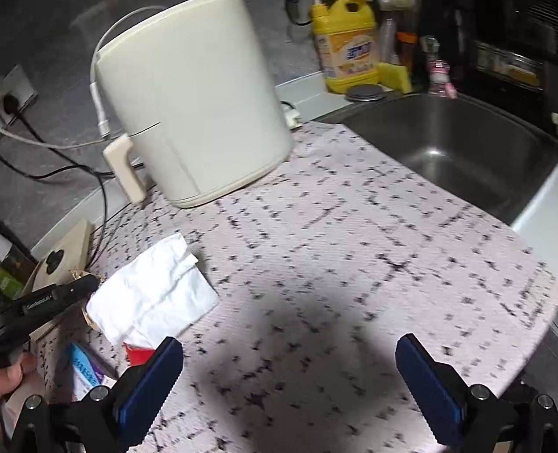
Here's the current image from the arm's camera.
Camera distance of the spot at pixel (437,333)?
Maybe 6.5 in.
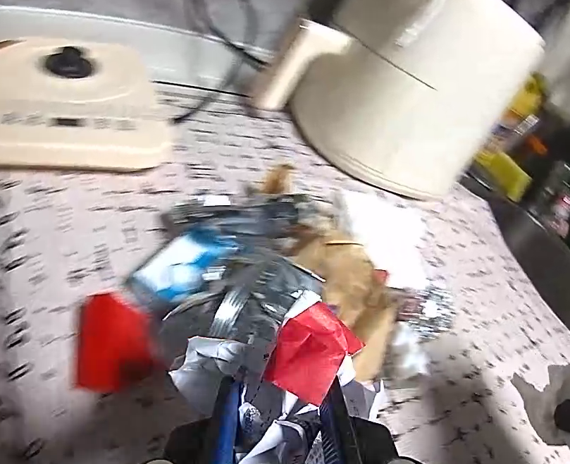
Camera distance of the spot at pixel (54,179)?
Maybe 11.0 in.
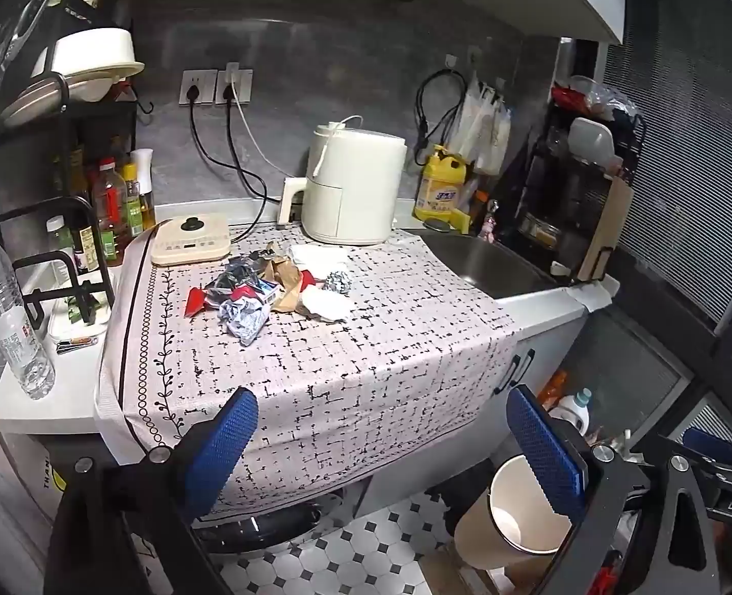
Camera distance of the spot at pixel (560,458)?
Maybe 2.7 in.
